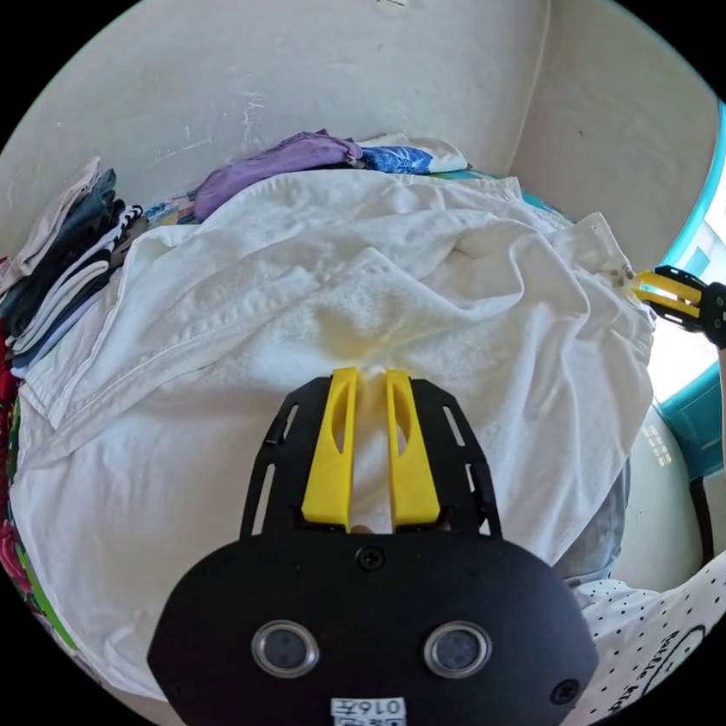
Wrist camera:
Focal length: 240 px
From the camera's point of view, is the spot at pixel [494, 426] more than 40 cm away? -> nope
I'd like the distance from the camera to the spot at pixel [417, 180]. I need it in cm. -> roughly 47.3 cm
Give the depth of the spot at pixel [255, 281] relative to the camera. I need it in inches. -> roughly 9.7 in
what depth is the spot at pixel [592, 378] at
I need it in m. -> roughly 0.196 m
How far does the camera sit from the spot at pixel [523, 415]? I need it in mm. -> roughly 189 mm
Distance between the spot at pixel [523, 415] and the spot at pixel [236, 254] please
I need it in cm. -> roughly 41.6 cm
